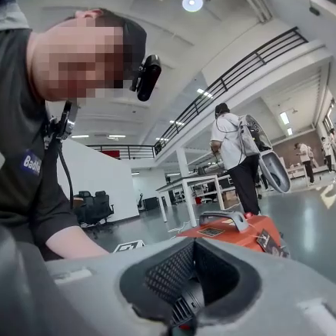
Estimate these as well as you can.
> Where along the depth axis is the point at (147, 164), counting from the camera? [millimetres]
The camera is 6357 millimetres from the point at (147, 164).
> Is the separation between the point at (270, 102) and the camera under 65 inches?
no
